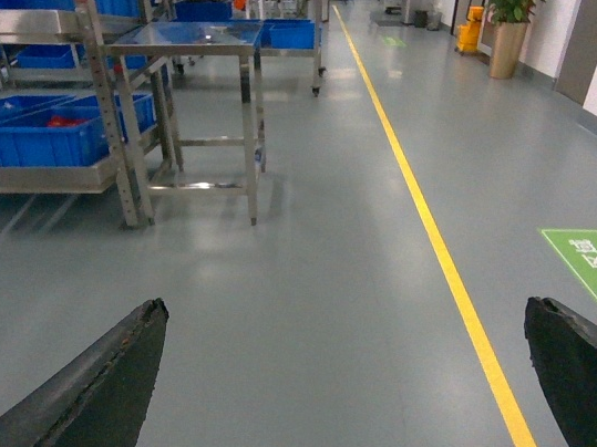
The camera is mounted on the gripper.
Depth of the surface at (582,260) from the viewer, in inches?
Roughly 70.1 in
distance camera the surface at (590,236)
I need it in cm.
Roughly 193.9 cm
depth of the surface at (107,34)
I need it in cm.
Roughly 173.0 cm
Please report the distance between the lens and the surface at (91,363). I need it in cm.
Roughly 7.7 cm
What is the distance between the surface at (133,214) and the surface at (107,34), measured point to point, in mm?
Roughly 725 mm
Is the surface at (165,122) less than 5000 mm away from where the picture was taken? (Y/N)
Y
